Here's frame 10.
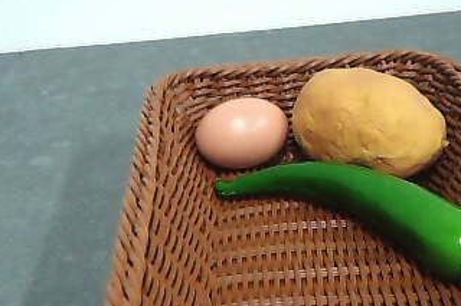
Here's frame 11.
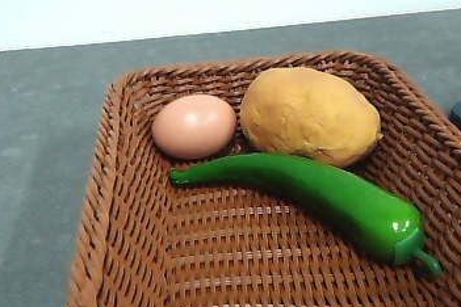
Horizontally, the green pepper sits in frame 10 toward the right.
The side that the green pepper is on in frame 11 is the right.
